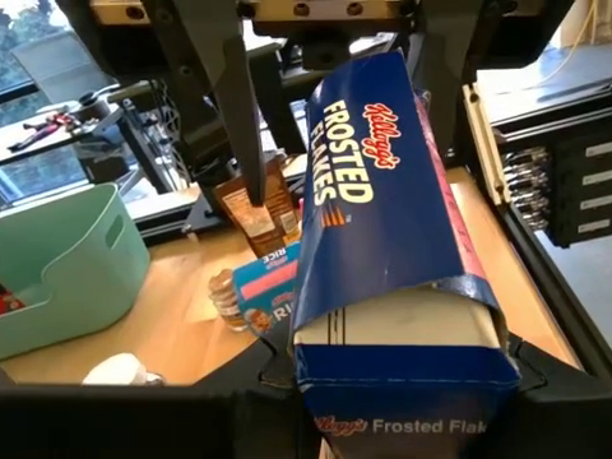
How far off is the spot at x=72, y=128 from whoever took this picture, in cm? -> approximately 191.2 centimetres
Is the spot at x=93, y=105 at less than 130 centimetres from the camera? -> no
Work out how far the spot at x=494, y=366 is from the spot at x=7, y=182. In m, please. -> approximately 4.260 metres
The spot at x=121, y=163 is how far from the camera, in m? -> approximately 2.980 metres
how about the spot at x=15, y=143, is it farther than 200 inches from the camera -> no
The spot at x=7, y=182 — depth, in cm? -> approximately 352.4 centimetres
